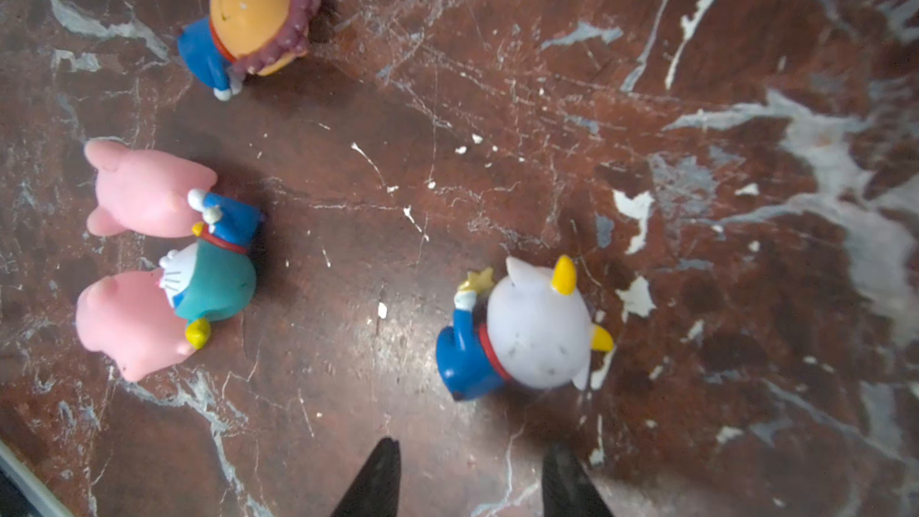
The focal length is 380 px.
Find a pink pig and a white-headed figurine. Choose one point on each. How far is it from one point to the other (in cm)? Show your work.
Pink pig: at (143, 186), depth ≈ 13.6 cm
White-headed figurine: at (533, 344), depth ≈ 9.2 cm
Offset across the image ≈ 14.0 cm
Depth offset = 13.6 − 9.2 = 4.4 cm
Total distance = √(offset across the image² + depth offset²) = √(14.0² + 4.4²) = 14.7 cm
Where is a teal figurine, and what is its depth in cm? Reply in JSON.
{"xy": [210, 276], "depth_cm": 12.8}
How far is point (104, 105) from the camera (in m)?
0.18
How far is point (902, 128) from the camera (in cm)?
8.8
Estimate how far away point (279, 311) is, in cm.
14.9
